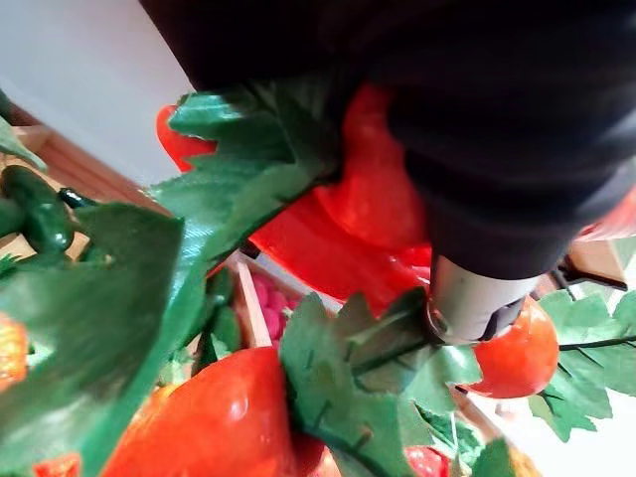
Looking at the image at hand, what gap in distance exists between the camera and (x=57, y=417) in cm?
6.5

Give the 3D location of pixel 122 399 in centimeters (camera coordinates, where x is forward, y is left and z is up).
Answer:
(6.6, 4.5, -3.3)

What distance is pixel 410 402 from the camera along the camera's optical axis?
0.271 feet

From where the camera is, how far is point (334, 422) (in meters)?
0.070

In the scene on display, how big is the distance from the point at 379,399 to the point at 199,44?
0.092m

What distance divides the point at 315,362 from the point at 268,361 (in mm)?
13

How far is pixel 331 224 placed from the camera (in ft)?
0.293

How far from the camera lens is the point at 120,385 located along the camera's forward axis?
0.066 metres

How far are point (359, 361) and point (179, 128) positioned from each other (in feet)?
0.242

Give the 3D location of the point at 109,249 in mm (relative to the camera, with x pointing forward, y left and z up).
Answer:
(67, 48, 0)

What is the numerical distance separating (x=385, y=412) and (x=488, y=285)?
38mm

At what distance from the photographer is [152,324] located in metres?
0.065

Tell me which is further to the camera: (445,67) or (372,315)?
(372,315)

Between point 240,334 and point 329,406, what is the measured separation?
1.172 feet

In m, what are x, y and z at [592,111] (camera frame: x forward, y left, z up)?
(0.045, -0.040, 0.020)

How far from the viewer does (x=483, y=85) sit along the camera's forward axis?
0.173 ft

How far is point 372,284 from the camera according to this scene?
9.1cm

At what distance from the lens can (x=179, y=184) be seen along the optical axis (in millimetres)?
72

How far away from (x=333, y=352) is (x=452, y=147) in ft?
0.186
